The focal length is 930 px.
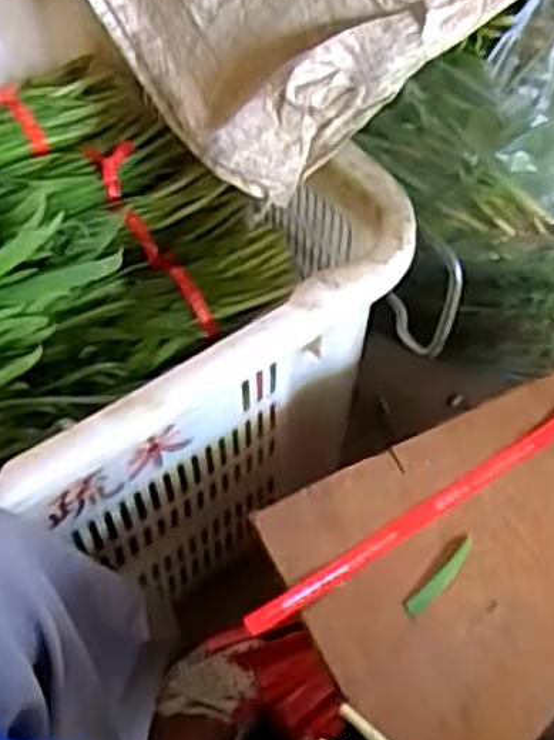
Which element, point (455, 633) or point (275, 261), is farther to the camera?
point (275, 261)

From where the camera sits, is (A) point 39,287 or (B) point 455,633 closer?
(B) point 455,633

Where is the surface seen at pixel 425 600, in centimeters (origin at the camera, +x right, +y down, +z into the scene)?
(8.5, 13.0, 52.7)

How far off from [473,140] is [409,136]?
52 millimetres

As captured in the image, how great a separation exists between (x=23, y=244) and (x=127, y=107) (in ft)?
0.898

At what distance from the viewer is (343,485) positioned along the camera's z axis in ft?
1.898

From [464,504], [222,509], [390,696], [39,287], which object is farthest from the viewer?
[222,509]

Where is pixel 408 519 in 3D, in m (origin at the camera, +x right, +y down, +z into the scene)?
(0.080, 0.090, 0.563)

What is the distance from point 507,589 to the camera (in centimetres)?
53.2

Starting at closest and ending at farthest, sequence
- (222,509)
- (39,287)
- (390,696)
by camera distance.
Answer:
(390,696)
(39,287)
(222,509)

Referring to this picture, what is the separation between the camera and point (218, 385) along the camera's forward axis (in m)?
0.564

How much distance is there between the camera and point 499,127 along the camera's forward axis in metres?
0.604

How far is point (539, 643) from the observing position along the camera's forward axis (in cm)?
51.3

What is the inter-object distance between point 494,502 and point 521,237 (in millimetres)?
231

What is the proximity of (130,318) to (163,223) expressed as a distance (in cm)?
14.7

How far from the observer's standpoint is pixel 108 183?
80.5 centimetres

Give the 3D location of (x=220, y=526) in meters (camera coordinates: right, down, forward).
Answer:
(-0.043, 0.121, 0.742)

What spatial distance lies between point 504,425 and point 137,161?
41.3 cm

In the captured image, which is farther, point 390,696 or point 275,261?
point 275,261

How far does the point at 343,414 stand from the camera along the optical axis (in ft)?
3.257

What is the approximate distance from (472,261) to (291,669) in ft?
1.184

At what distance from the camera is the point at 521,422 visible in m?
0.597

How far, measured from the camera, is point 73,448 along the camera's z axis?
1.727 feet
